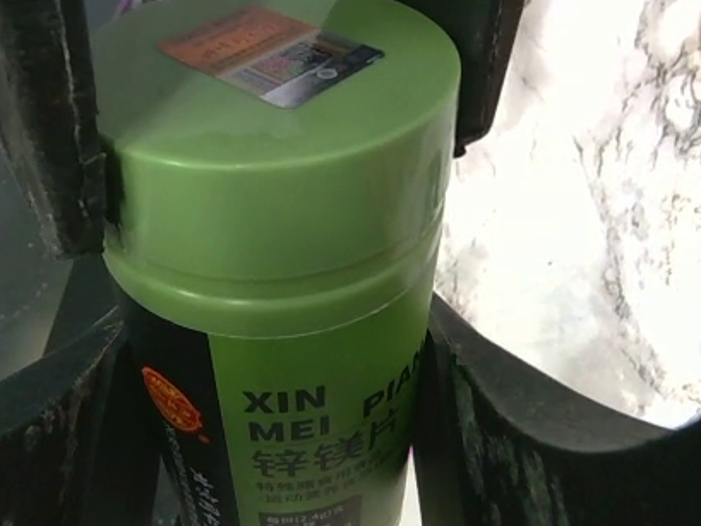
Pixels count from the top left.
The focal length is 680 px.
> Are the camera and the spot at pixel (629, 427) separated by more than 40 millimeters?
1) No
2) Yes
2)
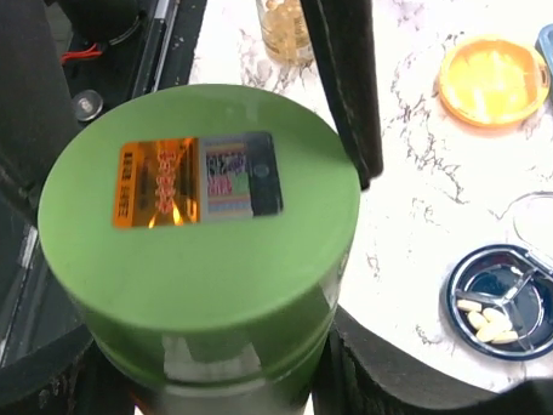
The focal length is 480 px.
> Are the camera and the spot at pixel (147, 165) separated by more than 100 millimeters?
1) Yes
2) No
2)
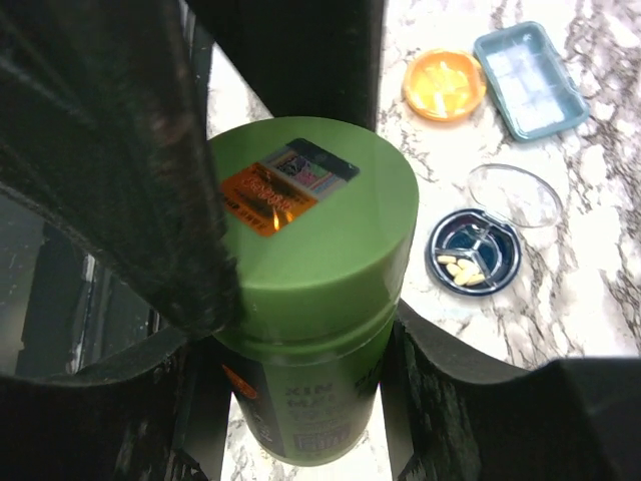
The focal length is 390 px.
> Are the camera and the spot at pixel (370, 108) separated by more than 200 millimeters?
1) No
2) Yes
1)
